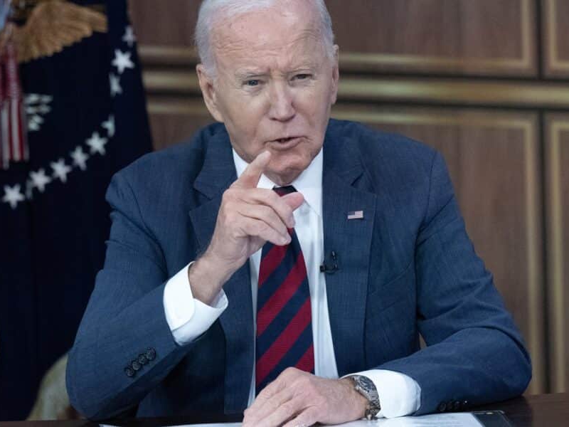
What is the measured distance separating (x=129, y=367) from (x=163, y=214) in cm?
73

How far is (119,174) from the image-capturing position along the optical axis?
16.8 feet

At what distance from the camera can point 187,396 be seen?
4738mm

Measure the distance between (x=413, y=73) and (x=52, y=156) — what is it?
1.91 metres

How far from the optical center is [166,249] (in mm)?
4844

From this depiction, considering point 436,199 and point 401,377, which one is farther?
point 436,199

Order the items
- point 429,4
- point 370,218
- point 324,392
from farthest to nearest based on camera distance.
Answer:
point 429,4
point 370,218
point 324,392

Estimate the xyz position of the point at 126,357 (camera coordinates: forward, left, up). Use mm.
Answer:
(4242, 326, -296)

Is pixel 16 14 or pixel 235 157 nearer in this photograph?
pixel 235 157

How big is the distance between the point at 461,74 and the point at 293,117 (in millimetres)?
4045

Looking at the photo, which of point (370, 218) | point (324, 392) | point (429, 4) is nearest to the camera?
point (324, 392)

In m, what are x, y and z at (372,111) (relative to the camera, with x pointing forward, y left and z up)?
(8.49, -0.36, 0.42)

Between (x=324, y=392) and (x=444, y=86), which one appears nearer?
(x=324, y=392)

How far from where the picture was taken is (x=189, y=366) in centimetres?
470

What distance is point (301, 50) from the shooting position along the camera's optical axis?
454 cm

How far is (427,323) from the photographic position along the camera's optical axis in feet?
16.0

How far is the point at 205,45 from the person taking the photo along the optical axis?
188 inches

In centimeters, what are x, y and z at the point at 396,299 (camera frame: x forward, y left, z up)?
(487, -26, -20)

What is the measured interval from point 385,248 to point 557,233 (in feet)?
12.8

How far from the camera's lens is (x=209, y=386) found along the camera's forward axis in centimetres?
470

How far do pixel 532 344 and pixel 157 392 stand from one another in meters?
4.18

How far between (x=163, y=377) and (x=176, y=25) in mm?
4086

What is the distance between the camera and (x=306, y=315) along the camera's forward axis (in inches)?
184
